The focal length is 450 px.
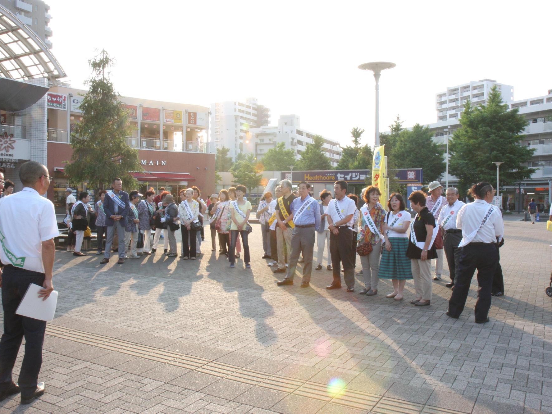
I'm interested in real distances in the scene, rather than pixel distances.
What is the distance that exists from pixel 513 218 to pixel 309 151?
108 feet

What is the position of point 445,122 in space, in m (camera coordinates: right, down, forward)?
(26.89, -13.43, 71.82)

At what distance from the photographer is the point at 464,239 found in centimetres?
598

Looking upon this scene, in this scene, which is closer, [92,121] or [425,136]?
[92,121]

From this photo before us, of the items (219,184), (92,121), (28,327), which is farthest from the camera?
(219,184)

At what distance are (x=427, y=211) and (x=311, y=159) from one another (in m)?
58.9

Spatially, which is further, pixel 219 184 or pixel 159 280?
pixel 219 184

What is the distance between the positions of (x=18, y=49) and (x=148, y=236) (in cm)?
1859

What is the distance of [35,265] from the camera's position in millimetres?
3585

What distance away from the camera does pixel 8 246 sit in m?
3.54

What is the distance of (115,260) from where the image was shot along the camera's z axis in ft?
37.4

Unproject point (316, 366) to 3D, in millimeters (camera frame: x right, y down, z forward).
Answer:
(390, 1540, 4363)

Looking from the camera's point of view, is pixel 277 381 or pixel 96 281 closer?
pixel 277 381

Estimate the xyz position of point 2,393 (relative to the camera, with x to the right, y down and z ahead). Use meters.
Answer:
(-2.19, 1.49, 3.58)

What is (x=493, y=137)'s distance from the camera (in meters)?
42.9

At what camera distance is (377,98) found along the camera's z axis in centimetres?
1917

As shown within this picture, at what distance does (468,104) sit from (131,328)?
166 ft

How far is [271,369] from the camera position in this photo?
428 cm

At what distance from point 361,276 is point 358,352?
15.7ft

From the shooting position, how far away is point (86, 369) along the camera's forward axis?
427cm

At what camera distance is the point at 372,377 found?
4098mm

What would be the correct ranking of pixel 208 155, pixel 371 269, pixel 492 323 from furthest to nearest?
pixel 208 155 > pixel 371 269 > pixel 492 323

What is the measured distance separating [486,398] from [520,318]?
9.53ft
